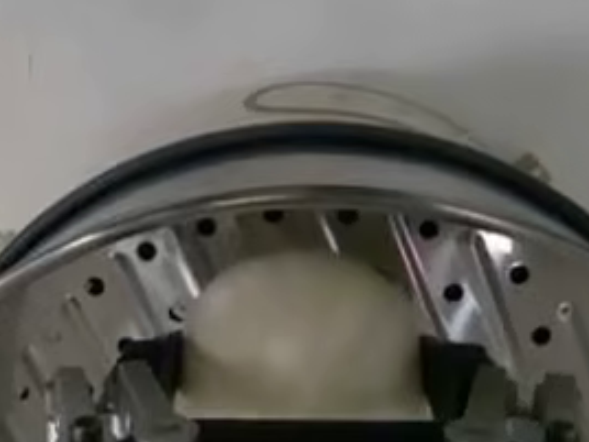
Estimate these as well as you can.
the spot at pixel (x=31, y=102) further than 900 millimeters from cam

no

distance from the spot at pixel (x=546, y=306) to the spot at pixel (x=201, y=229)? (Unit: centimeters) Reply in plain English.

Going straight from the spot at pixel (x=546, y=306) to the spot at pixel (x=201, y=229) covers 12.2 centimeters.

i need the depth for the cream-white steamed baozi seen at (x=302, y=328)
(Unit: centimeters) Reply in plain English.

The cream-white steamed baozi seen at (x=302, y=328) lies at roughly 21.6 centimeters from the camera.

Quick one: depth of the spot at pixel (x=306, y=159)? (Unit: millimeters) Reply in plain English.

The spot at pixel (x=306, y=159) is at a depth of 220 millimeters.

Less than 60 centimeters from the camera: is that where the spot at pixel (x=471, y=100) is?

yes

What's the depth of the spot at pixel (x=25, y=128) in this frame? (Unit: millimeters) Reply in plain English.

Seen from the camera, the spot at pixel (x=25, y=128) lies at a depth of 376 millimeters.

